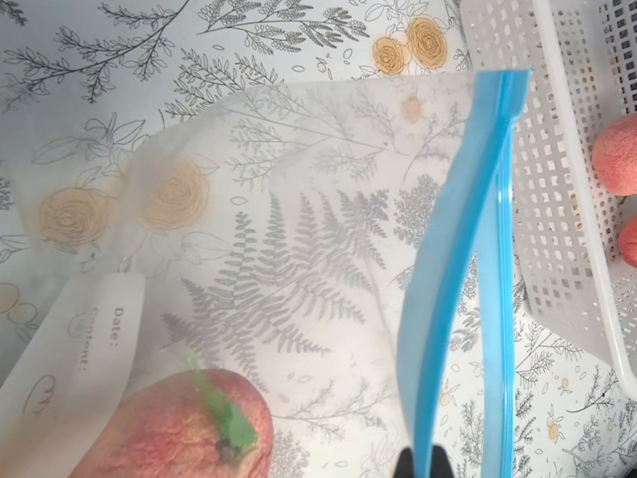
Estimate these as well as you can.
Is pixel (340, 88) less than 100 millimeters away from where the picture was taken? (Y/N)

N.

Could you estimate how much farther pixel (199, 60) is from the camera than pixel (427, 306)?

169 millimeters.

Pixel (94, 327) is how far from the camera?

236 millimeters.

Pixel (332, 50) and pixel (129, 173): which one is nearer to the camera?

Pixel (129, 173).

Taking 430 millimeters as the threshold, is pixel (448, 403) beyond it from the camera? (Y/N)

N.

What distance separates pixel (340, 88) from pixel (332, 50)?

25 millimeters.

